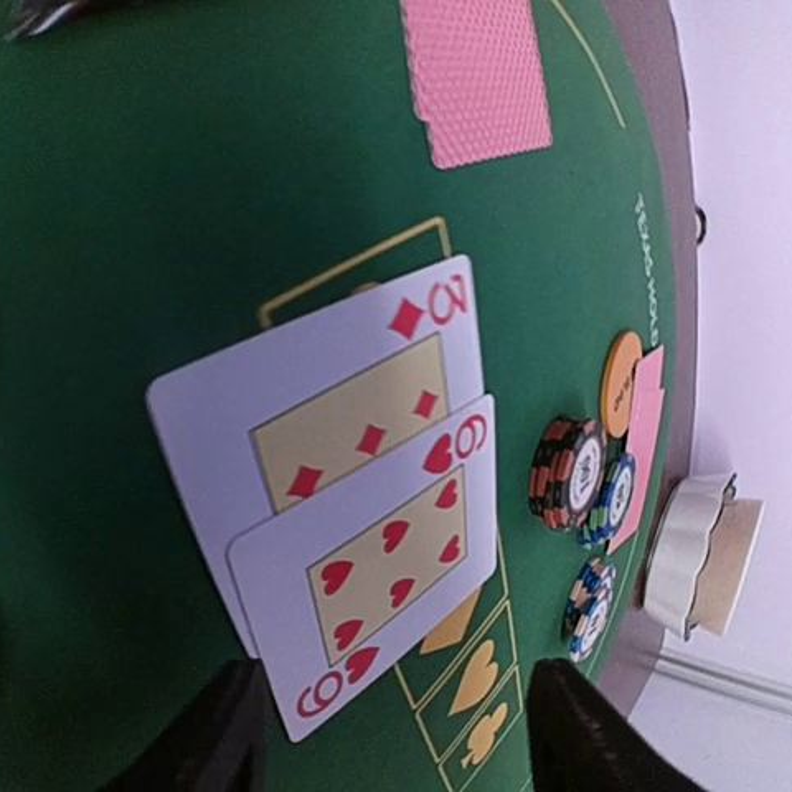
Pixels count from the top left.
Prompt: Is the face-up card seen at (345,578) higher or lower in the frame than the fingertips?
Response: higher

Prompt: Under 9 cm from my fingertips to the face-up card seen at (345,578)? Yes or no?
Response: yes

